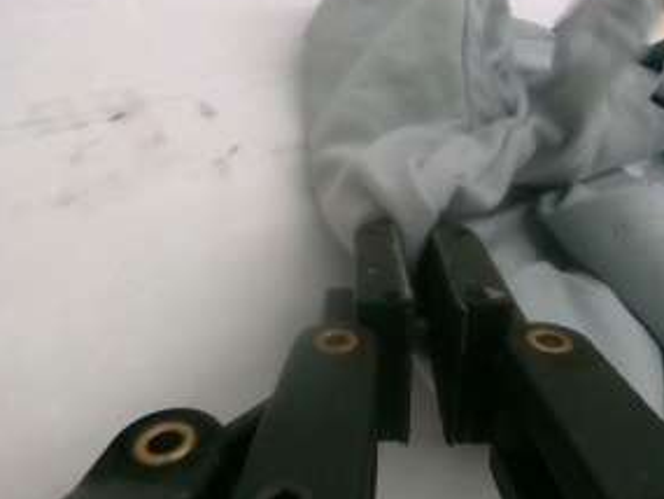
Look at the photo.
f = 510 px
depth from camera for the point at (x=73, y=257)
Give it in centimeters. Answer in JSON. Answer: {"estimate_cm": 14.6}
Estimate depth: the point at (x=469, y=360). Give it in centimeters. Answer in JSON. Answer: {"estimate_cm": 7.9}
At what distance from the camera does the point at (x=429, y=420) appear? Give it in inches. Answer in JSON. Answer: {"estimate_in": 5.2}
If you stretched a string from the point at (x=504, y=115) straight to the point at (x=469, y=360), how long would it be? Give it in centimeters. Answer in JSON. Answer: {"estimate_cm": 11.6}
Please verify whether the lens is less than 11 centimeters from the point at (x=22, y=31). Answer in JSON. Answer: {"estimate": false}
